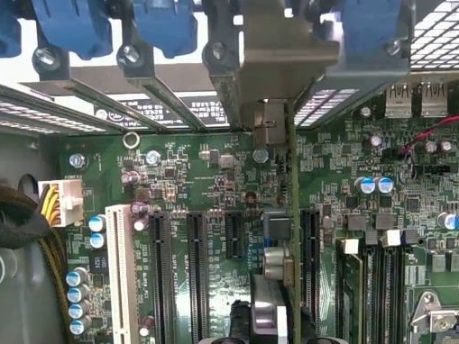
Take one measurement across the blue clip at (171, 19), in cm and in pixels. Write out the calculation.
Physical span ≈ 1.2 cm
Edge pixels: (135, 21), (194, 19)
Apparent span = √((194 - 135)² + (21 - 19)²) = 59 px
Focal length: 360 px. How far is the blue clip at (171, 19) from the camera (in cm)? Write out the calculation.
Depth = focal length × physical span / apparent span = 360 × 1.2 / 59 = 7.3 cm
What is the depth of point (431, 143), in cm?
18.1
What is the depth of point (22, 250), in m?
0.170
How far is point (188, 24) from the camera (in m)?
0.073
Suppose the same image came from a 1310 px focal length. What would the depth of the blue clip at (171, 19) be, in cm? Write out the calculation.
Depth = focal length × physical span / apparent span = 1310 × 1.2 / 59 = 26.6 cm
